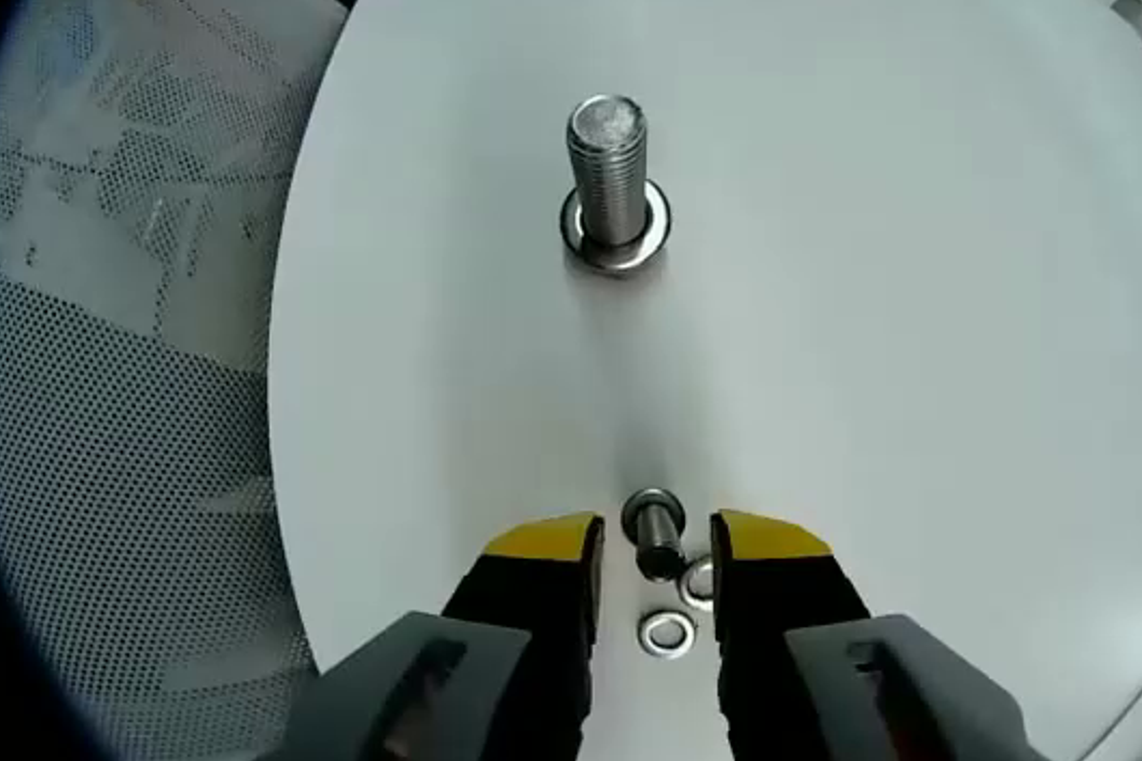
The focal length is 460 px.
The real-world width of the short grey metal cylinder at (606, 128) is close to 0.7 inches.
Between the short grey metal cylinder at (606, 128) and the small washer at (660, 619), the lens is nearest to the short grey metal cylinder.
